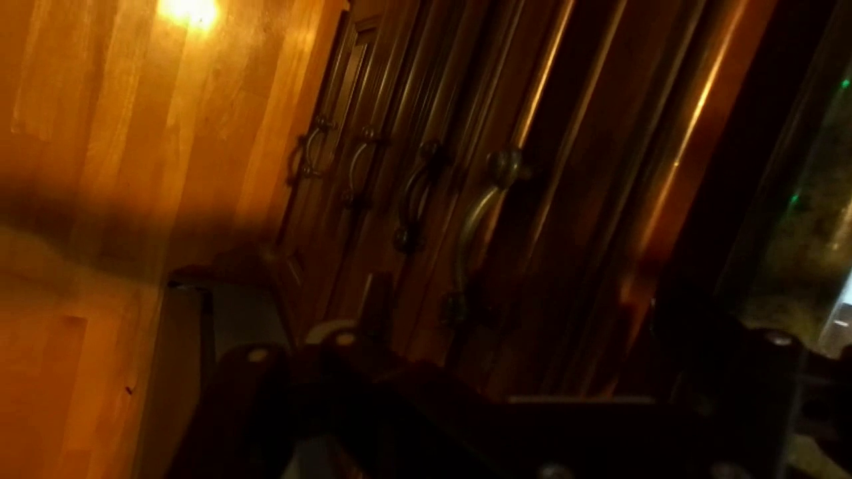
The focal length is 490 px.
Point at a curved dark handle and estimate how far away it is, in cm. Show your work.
Pixel: (407, 235)
Opposite edges: (406, 253), (425, 142)
Size in pixels = sqrt((425 - 406)^2 + (253 - 142)^2) = 113 px
Physical size: about 9.5 cm
Distance from the camera = focal length * physical size / size in pixels = 490 * 9.5 / 113 = 41.2 cm
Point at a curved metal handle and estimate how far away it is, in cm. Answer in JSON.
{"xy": [368, 134], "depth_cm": 54.3}
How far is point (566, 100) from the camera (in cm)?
23.6
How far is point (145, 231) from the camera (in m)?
0.890
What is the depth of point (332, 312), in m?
0.575
